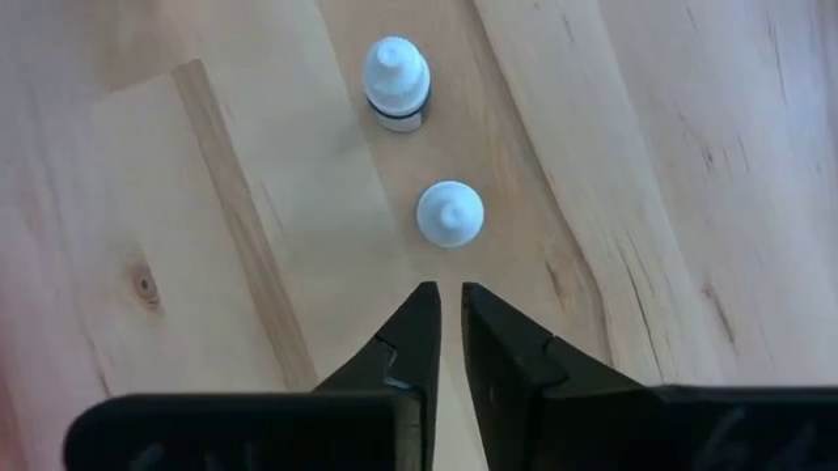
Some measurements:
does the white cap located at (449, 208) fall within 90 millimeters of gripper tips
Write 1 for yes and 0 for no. 1
